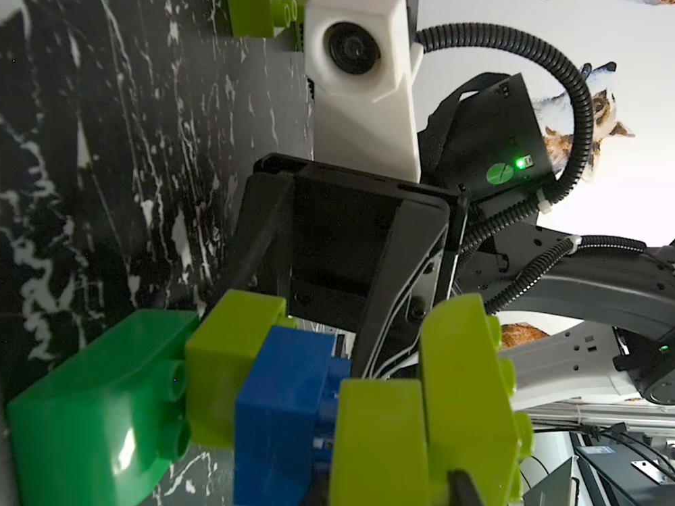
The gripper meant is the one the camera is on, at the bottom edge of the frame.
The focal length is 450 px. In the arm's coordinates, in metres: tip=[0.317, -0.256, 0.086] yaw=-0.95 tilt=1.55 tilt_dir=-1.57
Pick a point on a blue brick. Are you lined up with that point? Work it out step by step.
Blue brick: pixel (282, 412)
Where the gripper would land if it went straight down: (96, 481)
Error right in the picture ≈ 0.015 m
Error up in the picture ≈ -0.005 m (as if seen from straight overhead; perspective puts the point's pixel above the landing spot)
Picture right, in the arm's axes = (cos(yaw), sin(yaw)) = (cos(-0.95), sin(-0.95)) = (0.582, -0.813)
Picture up, in the arm's axes = (-sin(yaw), cos(yaw)) = (0.813, 0.582)
Move = error right × picture right + error up × picture up = 0.015 × (0.582, -0.813) + (-0.005) × (0.813, 0.582) = (0.005, -0.015) m
New position = tip + move = (0.317, -0.256) + (0.005, -0.015) = (0.322, -0.271) m
Length of the move = √(0.005² + (-0.015)²) = 0.016 m
Lined up (within 0.02 m)? 0.016 < 0.02, so yes
